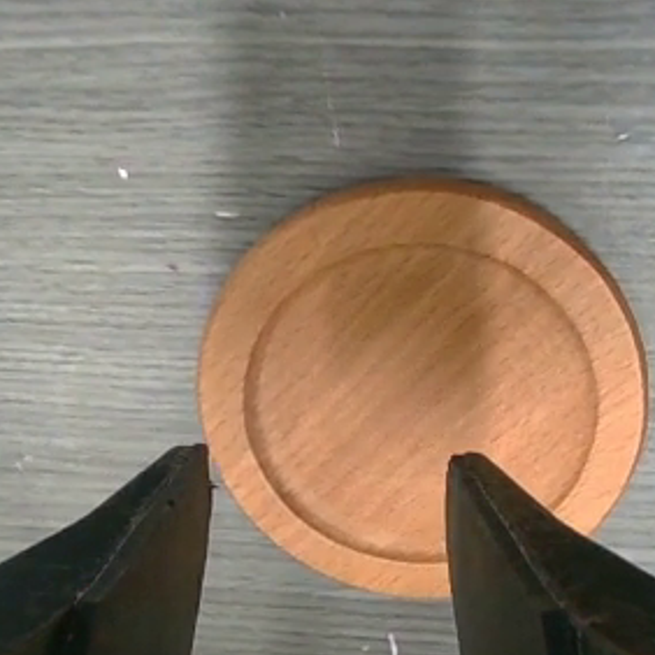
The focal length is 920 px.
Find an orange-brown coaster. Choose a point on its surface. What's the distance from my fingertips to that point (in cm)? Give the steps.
Where the fingertips would meet: pixel (324, 470), depth ≈ 14.9 cm
Orange-brown coaster: pixel (409, 326), depth ≈ 17.8 cm
Forward = object depth - fingertip depth = 17.8 - 14.9 = 2.9 cm
Right of the fingertips ≈ 1.6 cm
Down from the fingertips ≈ -2.5 cm
Distance = √(forward² + right² + down²) = √(2.9² + 1.6² + (-2.5)²) = 4.1 cm
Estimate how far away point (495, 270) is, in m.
0.171
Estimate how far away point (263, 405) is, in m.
0.188
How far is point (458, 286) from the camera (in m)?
0.173
